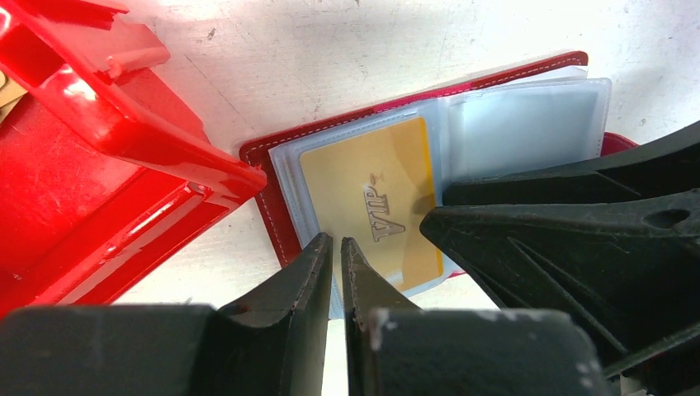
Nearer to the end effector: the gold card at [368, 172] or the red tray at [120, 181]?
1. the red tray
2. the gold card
2.
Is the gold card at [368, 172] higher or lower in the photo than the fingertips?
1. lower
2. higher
2.
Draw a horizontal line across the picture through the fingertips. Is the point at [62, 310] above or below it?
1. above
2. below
2.
